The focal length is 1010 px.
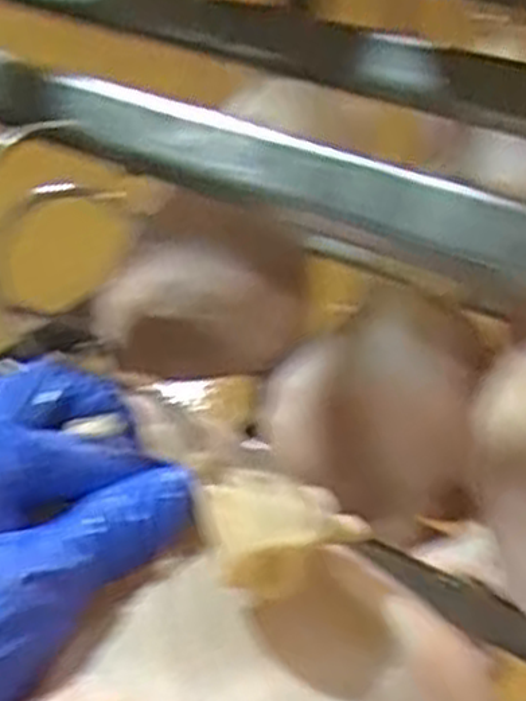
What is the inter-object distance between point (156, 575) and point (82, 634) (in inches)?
0.99

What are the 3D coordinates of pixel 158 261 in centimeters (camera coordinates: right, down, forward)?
(-6.3, -5.2, 60.4)

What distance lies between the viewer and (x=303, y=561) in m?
0.254

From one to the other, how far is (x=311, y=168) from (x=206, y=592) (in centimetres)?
18.8

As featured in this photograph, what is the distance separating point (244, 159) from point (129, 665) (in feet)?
0.713

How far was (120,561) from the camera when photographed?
265 mm

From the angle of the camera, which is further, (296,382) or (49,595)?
(296,382)

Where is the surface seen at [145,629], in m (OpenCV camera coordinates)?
(-0.030, 0.072, 0.256)

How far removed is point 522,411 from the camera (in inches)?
21.18

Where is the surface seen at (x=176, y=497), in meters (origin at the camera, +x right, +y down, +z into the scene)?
(-0.023, 0.039, 0.267)

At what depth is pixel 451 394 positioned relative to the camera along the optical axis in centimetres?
54.8

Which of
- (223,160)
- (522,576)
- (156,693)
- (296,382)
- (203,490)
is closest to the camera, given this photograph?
(156,693)

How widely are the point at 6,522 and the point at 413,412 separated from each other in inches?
12.93

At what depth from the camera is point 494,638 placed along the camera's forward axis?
65.1cm

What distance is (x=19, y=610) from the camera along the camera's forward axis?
240 millimetres

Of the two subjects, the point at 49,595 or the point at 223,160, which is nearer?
the point at 49,595

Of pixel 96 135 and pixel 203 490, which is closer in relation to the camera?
pixel 203 490

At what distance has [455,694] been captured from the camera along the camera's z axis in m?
0.266

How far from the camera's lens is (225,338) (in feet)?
2.010

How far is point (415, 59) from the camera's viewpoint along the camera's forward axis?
0.488m

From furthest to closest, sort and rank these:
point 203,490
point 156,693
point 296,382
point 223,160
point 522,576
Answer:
1. point 296,382
2. point 522,576
3. point 223,160
4. point 203,490
5. point 156,693

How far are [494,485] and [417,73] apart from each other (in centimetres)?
21.2
